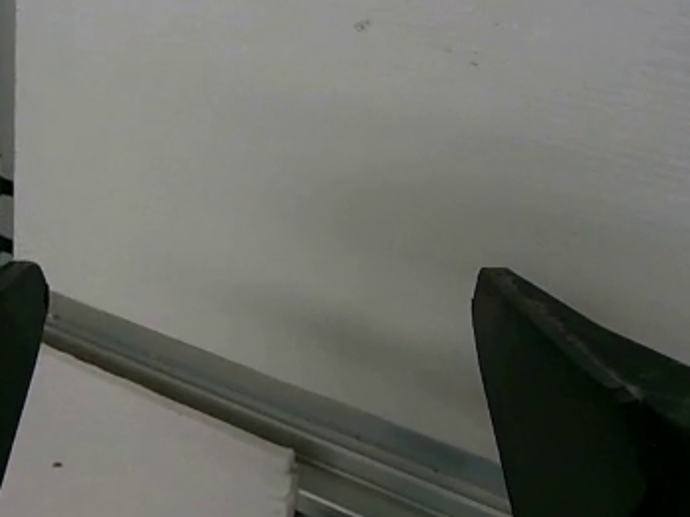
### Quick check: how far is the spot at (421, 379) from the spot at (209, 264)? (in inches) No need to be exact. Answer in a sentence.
It comes to 4 inches.

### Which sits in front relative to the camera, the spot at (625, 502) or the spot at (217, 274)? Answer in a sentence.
The closer one is the spot at (625, 502).

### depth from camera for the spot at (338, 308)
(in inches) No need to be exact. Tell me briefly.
11 inches, roughly.

